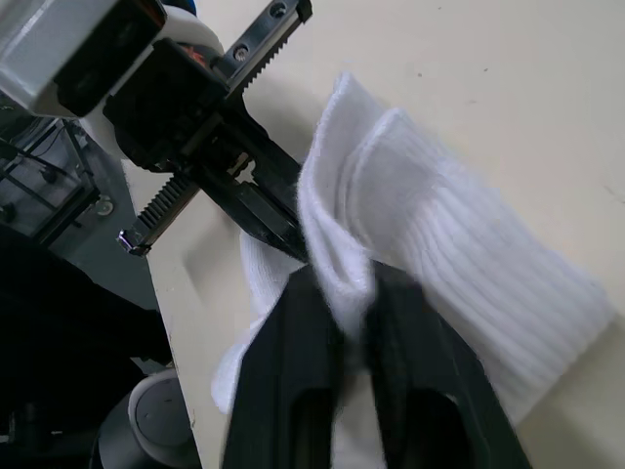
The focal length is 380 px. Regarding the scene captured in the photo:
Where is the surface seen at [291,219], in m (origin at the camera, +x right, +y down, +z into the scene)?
(-0.007, -0.004, 0.130)

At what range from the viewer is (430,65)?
17.5 centimetres

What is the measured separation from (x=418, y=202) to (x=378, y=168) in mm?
15

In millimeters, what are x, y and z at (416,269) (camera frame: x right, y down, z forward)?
(27, 9, 98)

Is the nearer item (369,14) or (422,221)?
(422,221)

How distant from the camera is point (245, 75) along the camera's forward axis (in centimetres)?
13.3

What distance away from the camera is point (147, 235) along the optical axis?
0.154m

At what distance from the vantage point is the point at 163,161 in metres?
0.132

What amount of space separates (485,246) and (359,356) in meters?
0.049

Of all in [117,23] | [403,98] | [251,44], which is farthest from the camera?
[403,98]

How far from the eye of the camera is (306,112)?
199 millimetres

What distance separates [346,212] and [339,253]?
0.025 m

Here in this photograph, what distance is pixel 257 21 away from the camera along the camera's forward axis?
0.135m

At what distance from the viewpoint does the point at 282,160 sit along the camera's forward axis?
134 mm

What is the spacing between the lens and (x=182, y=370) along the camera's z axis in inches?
6.38

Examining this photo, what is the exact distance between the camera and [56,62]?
0.086m

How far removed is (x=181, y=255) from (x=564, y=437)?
0.169 m

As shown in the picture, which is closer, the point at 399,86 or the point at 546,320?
the point at 546,320

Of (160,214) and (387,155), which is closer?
(387,155)

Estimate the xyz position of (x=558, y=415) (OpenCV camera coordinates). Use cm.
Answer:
(6.1, 4.6, 9.5)

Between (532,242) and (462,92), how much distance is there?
8.4 cm

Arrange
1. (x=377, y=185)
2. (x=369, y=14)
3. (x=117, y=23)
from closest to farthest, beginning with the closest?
1. (x=117, y=23)
2. (x=377, y=185)
3. (x=369, y=14)

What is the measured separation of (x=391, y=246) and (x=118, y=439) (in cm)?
28.9
